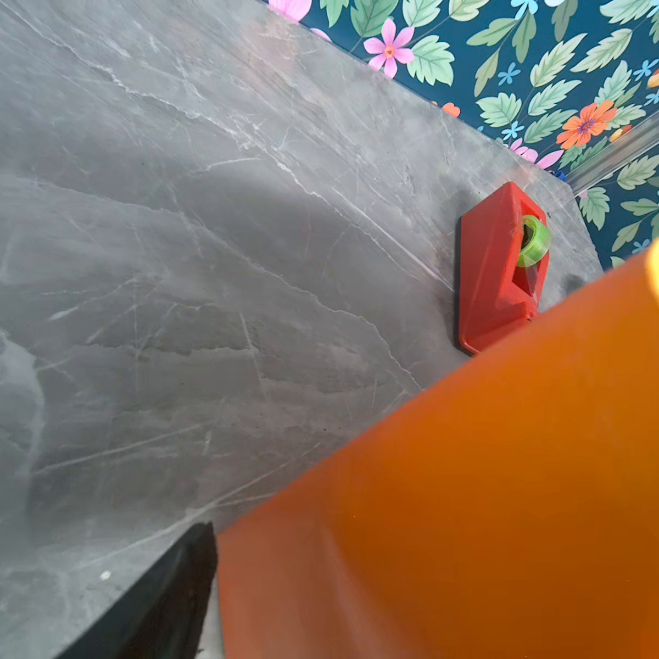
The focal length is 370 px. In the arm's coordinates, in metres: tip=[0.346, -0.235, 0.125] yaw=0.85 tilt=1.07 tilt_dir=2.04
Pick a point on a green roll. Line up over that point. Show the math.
Green roll: at (535, 232)
Going straight down, the gripper lands at: (225, 546)
Error right in the picture ~ 0.208 m
Error up in the picture ~ 0.227 m
Picture right, in the arm's axes = (cos(yaw), sin(yaw)) = (cos(0.85), sin(0.85)) = (0.660, 0.751)
Picture up, in the arm's axes = (-sin(yaw), cos(yaw)) = (-0.751, 0.660)
Move = error right * picture right + error up * picture up = 0.208 * (0.660, 0.751) + 0.227 * (-0.751, 0.660) = (-0.033, 0.306) m
Target = tip + move = (0.346, -0.235) + (-0.033, 0.306) = (0.313, 0.071) m
Distance to move = sqrt((-0.033)**2 + 0.306**2) = 0.308 m
Already lined up (within 0.02 m)? 0.308 >= 0.02, so no
